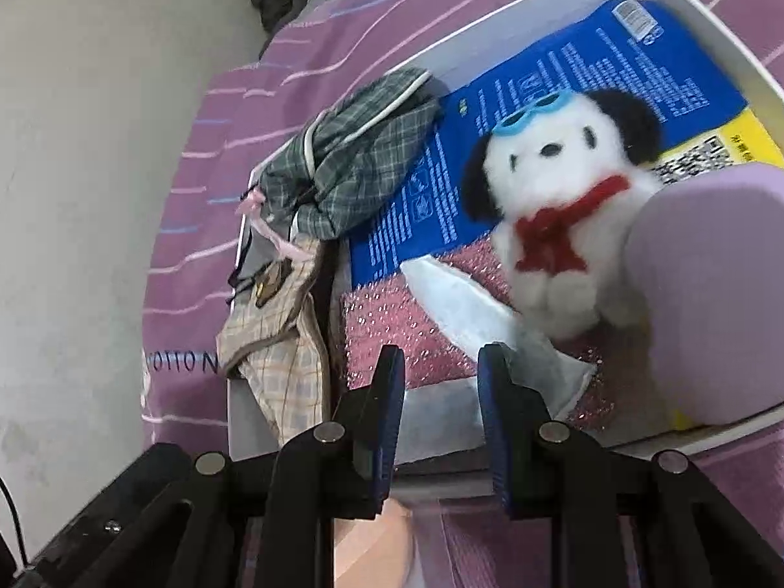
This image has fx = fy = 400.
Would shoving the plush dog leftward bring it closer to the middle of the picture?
yes
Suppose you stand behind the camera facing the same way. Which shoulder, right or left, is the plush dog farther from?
left
